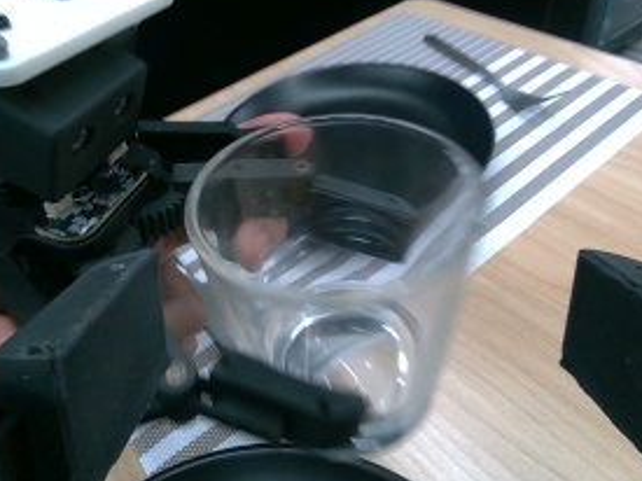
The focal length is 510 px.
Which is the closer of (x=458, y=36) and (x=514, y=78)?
(x=514, y=78)

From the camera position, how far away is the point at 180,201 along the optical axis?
172 mm

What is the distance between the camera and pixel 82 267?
148 millimetres

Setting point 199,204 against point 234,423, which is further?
point 199,204

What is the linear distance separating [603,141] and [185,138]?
0.322m

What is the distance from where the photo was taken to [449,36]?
0.519 metres

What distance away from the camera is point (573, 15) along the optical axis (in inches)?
52.33

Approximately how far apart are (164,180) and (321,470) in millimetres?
132

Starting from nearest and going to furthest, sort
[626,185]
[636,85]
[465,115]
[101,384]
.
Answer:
[101,384] → [626,185] → [465,115] → [636,85]

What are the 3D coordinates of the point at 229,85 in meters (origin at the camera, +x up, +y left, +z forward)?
(0.386, 0.226, 1.264)

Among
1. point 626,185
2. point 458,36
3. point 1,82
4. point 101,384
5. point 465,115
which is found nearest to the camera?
point 101,384

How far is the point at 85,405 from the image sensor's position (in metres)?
0.064

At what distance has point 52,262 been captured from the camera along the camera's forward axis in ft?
0.496

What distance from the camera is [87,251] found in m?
0.149

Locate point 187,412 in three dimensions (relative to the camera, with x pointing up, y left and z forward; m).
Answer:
(-0.042, 0.033, 0.125)

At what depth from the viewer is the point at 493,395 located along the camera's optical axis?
25.4 centimetres

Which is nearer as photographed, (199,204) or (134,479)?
(199,204)

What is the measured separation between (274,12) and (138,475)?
47.02 inches

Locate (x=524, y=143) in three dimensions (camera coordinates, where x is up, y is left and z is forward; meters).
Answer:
(0.074, -0.155, 0.386)

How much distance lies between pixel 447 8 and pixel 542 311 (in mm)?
411

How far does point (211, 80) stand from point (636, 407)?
4.141 ft

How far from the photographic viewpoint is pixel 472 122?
376 mm

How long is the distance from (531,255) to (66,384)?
29.7 cm
